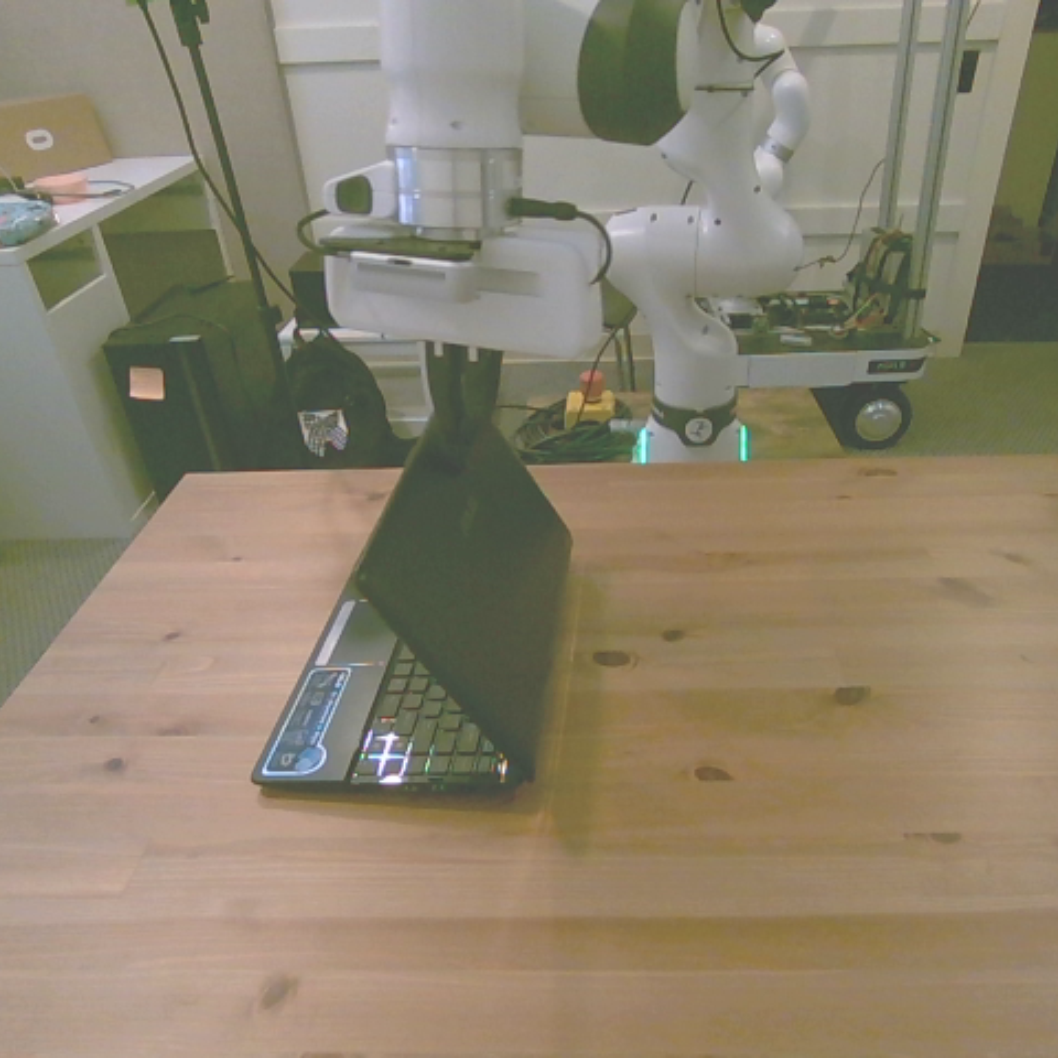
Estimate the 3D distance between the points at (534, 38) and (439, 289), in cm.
16.5
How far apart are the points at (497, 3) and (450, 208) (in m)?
0.112
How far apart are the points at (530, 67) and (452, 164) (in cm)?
9.6
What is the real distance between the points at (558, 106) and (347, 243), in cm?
16.6
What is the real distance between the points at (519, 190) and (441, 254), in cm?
6.3
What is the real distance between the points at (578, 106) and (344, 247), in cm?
18.0
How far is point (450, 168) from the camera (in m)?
0.514
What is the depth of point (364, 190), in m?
0.549
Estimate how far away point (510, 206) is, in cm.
54.0
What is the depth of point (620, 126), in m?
0.557
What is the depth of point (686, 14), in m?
0.532
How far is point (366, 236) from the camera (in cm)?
56.9
